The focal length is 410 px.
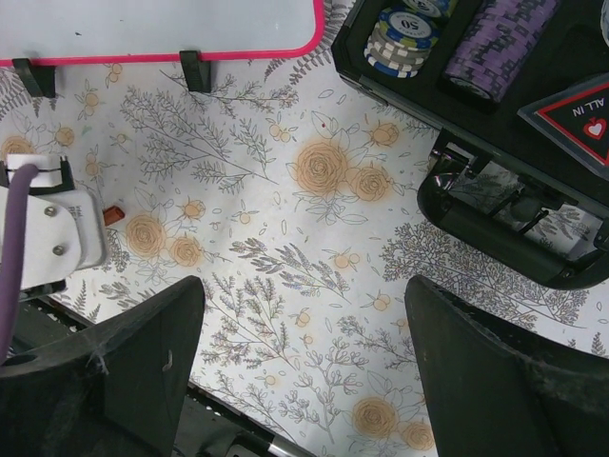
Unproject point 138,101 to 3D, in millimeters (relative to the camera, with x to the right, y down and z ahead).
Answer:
(-143, -109, 355)

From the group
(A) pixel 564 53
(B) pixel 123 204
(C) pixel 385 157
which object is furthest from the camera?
(B) pixel 123 204

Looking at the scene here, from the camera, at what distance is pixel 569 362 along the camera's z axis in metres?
0.072

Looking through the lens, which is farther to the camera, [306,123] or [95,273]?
[95,273]

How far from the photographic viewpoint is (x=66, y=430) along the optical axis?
2.59 inches

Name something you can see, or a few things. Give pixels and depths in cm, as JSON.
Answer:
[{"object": "open black foam-lined case", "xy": [508, 150], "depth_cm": 25.3}]

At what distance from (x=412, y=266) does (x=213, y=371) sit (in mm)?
207

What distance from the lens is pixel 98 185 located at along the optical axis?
0.376m

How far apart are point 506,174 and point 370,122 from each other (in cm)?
10.8

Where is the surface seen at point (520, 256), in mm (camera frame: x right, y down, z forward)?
(152, 20, 288)

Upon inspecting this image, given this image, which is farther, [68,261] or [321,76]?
[321,76]

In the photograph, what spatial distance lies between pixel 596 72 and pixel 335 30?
0.175 metres

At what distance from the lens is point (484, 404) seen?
8.3 centimetres

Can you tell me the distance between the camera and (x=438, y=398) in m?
0.113

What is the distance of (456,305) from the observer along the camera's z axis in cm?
10.9

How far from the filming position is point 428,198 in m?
0.298

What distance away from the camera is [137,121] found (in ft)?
1.174

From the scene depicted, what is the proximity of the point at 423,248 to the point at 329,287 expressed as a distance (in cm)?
8.3
